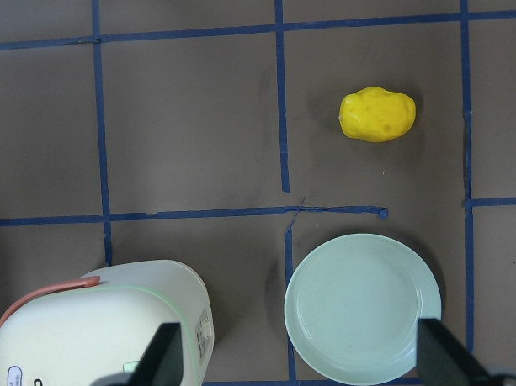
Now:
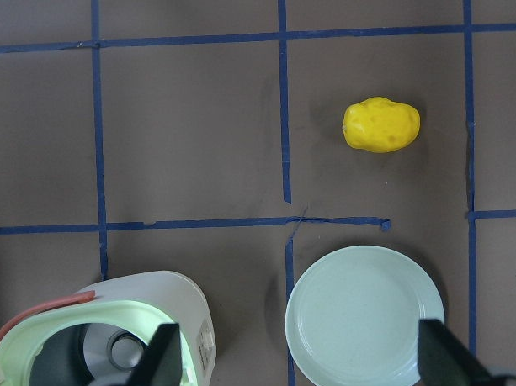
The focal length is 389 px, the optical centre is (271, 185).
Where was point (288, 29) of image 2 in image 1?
[284, 21]
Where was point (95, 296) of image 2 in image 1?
[100, 281]
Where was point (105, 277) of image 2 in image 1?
[110, 264]
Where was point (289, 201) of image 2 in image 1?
[287, 191]
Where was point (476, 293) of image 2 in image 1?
[474, 280]
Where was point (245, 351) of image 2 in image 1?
[246, 337]
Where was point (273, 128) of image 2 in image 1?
[270, 119]
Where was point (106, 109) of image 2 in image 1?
[108, 103]
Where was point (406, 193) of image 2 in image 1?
[403, 181]
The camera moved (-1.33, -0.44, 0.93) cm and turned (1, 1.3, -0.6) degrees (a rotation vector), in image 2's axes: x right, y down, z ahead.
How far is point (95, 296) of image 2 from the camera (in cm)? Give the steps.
Same point in image 1: (100, 281)
Lens distortion: small
With the camera's turn undone = (100, 281) rotated by (-1, -1.3, 0.6) degrees = (88, 287)
Shift in y = 287 - 296 = -9 px, too small to triangulate
Estimated depth ≈ 38.1 cm
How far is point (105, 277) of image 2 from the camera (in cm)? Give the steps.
Same point in image 1: (110, 264)
Lens distortion: small
With the camera's turn undone = (110, 264) rotated by (-1, -1.3, 0.6) degrees = (98, 270)
Shift in x = 98 - 105 = -7 px, too small to triangulate
Estimated depth ≈ 51.4 cm
